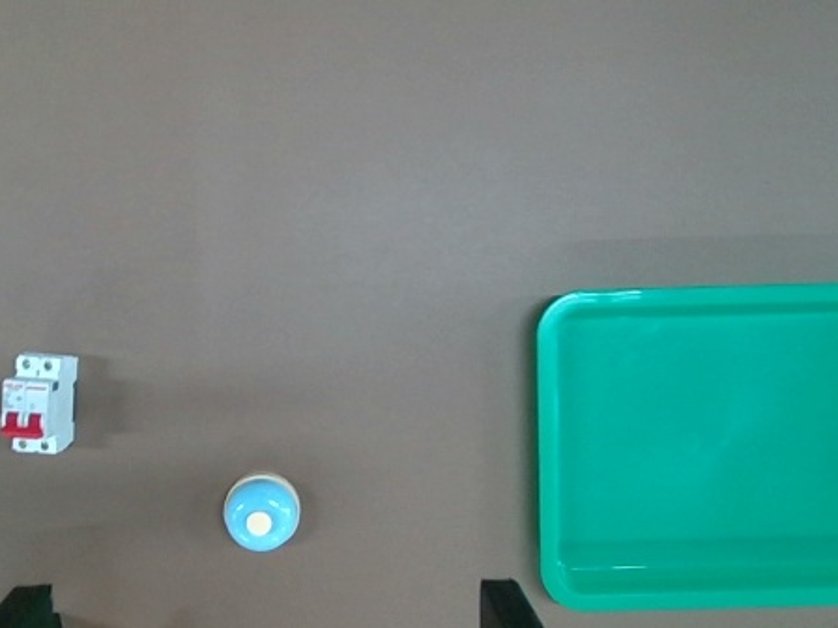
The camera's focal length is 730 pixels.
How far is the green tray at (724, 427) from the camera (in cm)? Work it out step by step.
True size ~ 26.4 cm
Opposite edges: (722, 287), (728, 605)
Size in pixels = sqrt((728 - 722)**2 + (605 - 287)**2) = 318 px
Distance = focal length * true size / size in pixels = 730 * 26.4 / 318 = 60.6 cm
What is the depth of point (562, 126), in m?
0.600
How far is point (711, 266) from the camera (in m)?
0.605
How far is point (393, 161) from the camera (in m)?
0.603
